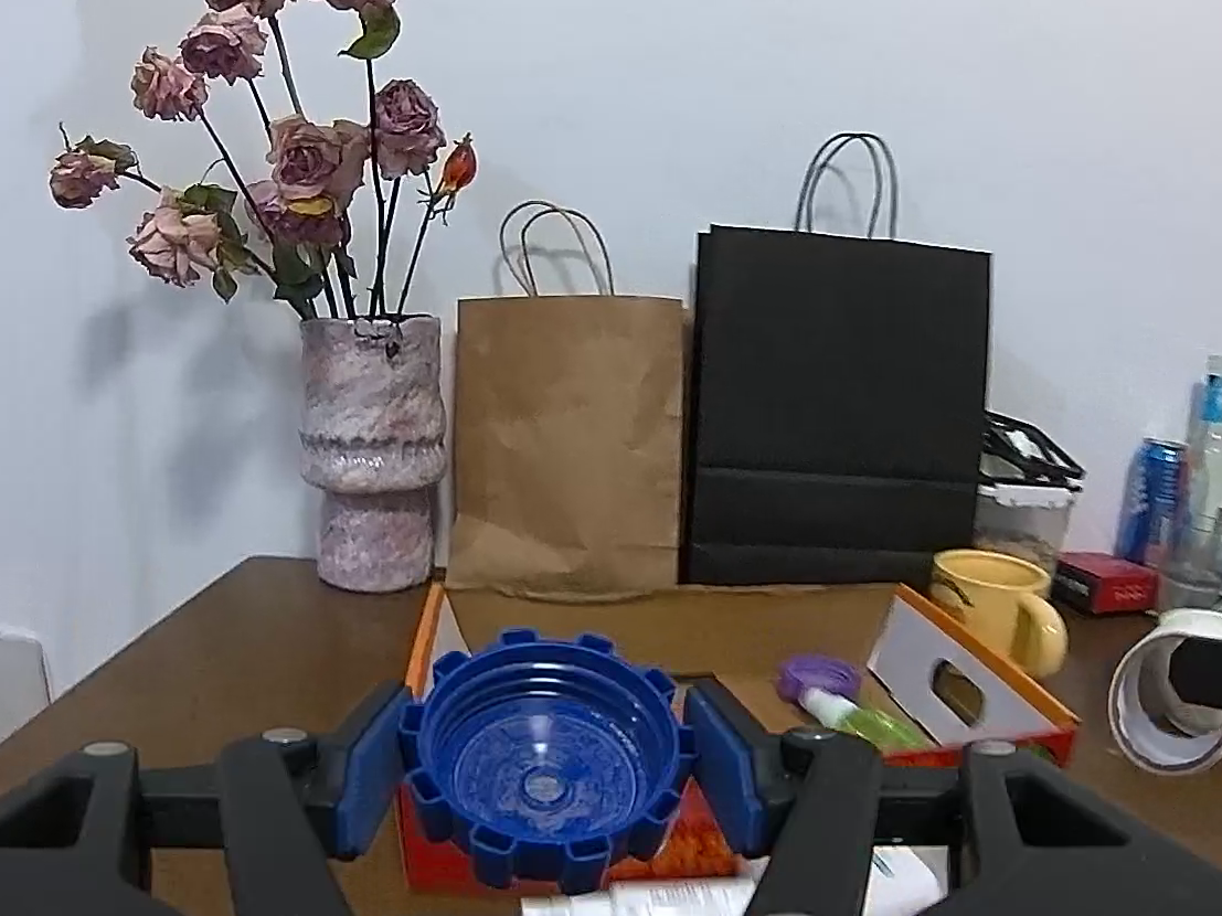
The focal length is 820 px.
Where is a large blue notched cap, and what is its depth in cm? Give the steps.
Position in the image: (552, 759)
Endpoints: (403, 751), (690, 769)
Span in the image = sqrt((690 - 403)^2 + (769 - 751)^2) = 288 px
Real span ≈ 4.7 cm
Distance = focal length * real span / span in the image = 820 * 4.7 / 288 = 13.4 cm
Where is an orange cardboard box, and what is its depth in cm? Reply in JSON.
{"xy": [977, 699], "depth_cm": 43.2}
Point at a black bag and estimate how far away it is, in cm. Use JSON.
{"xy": [839, 401], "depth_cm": 63.7}
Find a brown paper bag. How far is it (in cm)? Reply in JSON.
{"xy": [569, 445], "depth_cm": 70.6}
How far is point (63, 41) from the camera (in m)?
0.73
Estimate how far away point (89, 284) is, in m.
0.79
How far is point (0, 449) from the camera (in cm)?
84.3
